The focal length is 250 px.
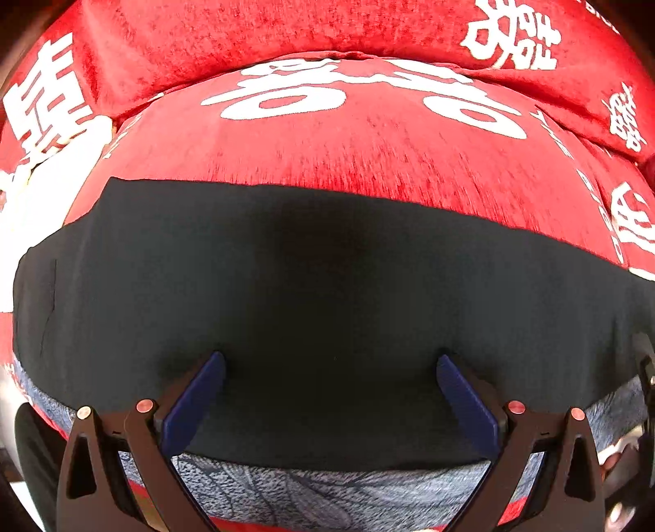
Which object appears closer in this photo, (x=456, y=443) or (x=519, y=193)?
(x=456, y=443)

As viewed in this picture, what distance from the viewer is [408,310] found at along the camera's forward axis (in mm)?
113

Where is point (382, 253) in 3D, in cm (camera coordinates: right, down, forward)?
(2.5, -1.2, 12.0)

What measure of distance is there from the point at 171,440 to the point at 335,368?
0.073m

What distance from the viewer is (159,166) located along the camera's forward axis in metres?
0.171

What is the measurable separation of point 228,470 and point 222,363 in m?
0.059

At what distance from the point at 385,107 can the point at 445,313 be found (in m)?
0.182

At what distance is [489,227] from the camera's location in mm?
124

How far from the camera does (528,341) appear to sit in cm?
10.4

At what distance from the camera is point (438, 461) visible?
9.4 centimetres

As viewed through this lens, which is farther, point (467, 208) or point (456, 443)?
point (467, 208)

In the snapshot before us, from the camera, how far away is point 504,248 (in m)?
0.121

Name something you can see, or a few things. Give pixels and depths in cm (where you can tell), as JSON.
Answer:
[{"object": "seat cushion", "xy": [368, 151], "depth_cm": 15.7}, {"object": "pants", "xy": [327, 286], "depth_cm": 11.6}, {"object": "back cushion", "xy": [245, 37]}]

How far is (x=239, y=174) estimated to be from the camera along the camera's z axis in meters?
0.155

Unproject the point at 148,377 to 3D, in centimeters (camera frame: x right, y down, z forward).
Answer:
(-9.8, 5.3, 10.3)

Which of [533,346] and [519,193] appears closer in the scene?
[533,346]

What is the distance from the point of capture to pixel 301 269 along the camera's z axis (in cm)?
11.8

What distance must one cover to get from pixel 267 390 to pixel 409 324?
0.071 meters
